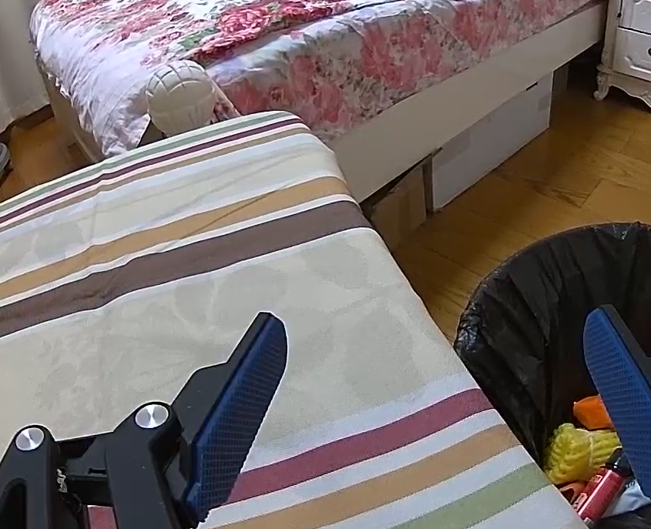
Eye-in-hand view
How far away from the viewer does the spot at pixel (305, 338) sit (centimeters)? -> I'd estimate 22.1 centimeters.
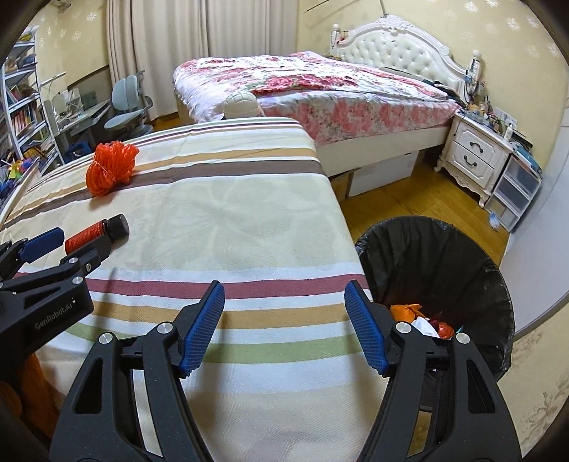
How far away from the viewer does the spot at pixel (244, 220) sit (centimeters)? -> I'd estimate 17.5 centimeters.
